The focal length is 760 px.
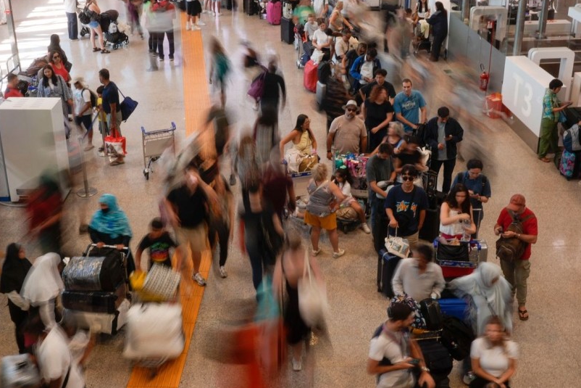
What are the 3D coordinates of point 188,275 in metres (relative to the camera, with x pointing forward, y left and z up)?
(8.01, 1.05, -0.84)

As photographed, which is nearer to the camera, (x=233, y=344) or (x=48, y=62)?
(x=233, y=344)

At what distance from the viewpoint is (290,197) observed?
27.5 ft

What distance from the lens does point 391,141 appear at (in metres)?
8.67

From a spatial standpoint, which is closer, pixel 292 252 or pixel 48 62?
pixel 292 252

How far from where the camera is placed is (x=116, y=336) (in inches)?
286

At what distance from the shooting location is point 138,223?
30.4 ft

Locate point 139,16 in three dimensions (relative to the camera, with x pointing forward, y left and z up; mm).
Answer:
(18007, 3559, 4199)

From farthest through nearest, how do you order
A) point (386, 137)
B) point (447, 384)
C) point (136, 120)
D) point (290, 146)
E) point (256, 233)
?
point (136, 120) > point (290, 146) > point (386, 137) > point (256, 233) > point (447, 384)

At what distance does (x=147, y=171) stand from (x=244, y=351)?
488cm

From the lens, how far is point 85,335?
607 cm

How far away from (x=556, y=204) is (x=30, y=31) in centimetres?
1351

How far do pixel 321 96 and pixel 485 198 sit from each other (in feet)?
15.8

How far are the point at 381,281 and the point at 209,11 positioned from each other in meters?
14.2

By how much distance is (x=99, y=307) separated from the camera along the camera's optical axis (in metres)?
7.00

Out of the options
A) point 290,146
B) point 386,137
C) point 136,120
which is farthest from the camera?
point 136,120

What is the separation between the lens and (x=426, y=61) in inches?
613

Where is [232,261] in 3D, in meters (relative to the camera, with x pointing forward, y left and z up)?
(8.59, 0.64, -0.75)

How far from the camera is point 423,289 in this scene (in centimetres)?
629

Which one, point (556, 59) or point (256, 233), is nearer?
point (256, 233)

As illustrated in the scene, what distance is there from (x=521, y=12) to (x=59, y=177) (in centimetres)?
817

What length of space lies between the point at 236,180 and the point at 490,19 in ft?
23.4

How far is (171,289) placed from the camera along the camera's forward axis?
6762 mm
